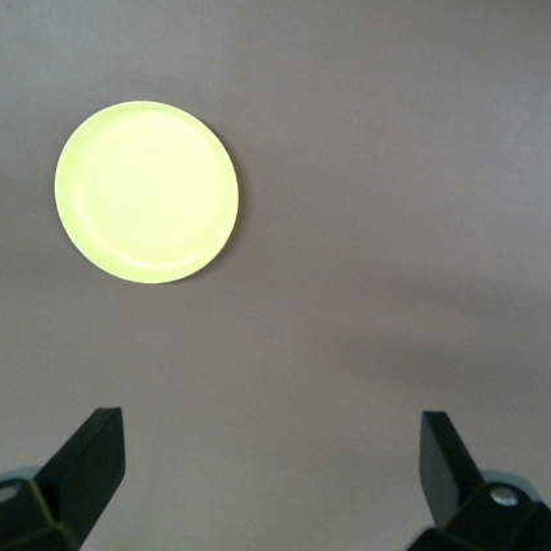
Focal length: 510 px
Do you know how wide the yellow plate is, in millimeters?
184 mm
